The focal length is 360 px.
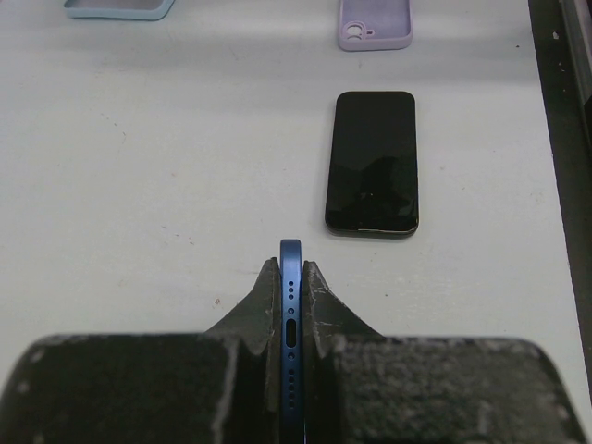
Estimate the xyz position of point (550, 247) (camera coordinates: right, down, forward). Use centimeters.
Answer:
(18.0, 1.6, 25.7)

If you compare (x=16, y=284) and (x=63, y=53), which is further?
(x=63, y=53)

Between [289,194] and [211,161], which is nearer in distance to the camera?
[289,194]

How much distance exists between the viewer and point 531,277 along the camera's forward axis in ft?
0.819

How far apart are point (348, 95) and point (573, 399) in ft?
0.928

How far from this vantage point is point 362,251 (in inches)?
10.86

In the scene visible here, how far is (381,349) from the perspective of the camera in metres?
0.034

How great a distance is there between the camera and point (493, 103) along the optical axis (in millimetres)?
319

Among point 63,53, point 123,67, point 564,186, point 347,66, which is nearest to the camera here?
point 564,186

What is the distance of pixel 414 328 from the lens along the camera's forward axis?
24.6 centimetres

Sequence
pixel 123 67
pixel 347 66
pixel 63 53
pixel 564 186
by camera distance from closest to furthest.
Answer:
pixel 564 186
pixel 347 66
pixel 123 67
pixel 63 53

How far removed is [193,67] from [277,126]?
0.137m

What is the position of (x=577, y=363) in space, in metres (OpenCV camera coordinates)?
(0.173, 0.087, 0.223)

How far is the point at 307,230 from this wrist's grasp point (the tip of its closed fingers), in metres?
0.142

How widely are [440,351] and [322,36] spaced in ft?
1.367

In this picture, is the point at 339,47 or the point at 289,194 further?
the point at 339,47

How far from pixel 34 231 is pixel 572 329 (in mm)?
438

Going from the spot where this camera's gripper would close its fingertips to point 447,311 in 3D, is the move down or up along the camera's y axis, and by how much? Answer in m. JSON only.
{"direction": "down", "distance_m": 0.042}

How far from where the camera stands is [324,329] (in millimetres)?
86

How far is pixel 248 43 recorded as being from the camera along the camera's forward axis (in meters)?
0.404

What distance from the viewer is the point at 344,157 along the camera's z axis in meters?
0.307

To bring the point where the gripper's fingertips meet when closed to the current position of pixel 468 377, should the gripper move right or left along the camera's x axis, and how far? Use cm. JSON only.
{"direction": "right", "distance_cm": 1.7}

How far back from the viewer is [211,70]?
0.392 m

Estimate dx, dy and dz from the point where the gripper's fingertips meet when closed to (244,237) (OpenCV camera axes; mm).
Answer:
(-43, -8, 147)

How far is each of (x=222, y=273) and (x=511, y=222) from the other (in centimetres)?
22.4

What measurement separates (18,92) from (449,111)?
0.484 m

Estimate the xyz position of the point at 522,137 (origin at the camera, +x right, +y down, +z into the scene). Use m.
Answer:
(0.186, -0.073, 0.300)
